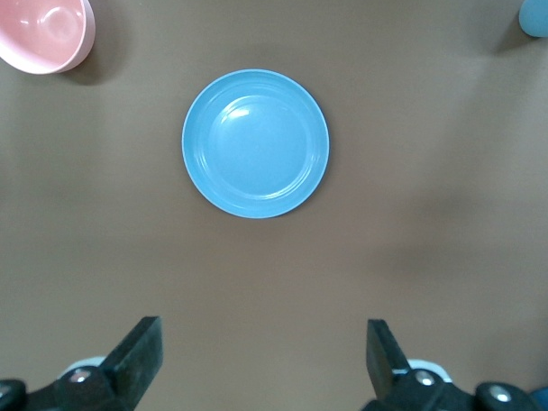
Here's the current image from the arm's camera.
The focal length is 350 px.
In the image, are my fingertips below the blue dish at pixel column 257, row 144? yes
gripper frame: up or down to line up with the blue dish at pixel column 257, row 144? up
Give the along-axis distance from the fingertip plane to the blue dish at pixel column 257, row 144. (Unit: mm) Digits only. 336
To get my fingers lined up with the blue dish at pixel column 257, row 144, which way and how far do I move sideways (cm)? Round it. left 3
